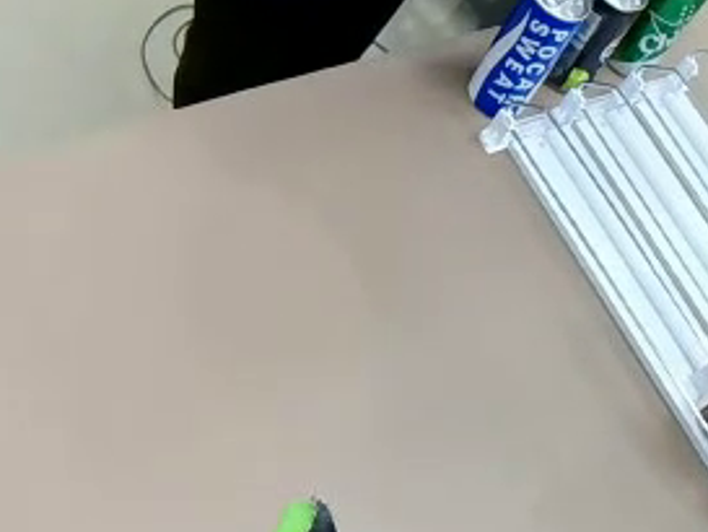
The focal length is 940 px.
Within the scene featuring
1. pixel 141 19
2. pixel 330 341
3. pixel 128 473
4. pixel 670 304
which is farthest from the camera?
pixel 141 19

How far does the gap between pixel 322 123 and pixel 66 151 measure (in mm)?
196

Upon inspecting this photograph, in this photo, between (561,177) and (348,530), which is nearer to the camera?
(348,530)

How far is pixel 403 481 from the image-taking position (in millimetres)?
603

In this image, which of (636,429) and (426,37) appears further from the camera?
(426,37)

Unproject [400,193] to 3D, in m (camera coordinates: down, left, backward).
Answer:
(-0.054, -0.034, -0.706)

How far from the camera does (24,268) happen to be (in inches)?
23.73

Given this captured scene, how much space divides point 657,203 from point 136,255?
42.7cm

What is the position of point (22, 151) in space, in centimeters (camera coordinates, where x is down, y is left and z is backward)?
(-20.1, 61.0, -164.0)

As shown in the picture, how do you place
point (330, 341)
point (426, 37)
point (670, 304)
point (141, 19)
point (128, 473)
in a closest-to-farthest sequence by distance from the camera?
point (128, 473)
point (330, 341)
point (670, 304)
point (141, 19)
point (426, 37)

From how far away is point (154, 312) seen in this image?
0.614 m

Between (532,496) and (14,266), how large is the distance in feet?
1.251

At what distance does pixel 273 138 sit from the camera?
69.9cm

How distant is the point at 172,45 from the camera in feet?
6.029

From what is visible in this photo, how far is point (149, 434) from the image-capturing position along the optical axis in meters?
0.576

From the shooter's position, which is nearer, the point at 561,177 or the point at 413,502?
the point at 413,502

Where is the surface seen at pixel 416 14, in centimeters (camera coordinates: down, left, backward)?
(-56.4, -13.0, -206.1)

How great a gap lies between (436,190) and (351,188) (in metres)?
0.068

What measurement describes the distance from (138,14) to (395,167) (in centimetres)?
130.1

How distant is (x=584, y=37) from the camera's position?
0.731m

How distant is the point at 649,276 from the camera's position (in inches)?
28.52

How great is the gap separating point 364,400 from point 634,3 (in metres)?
0.381

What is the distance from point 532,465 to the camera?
2.070 feet
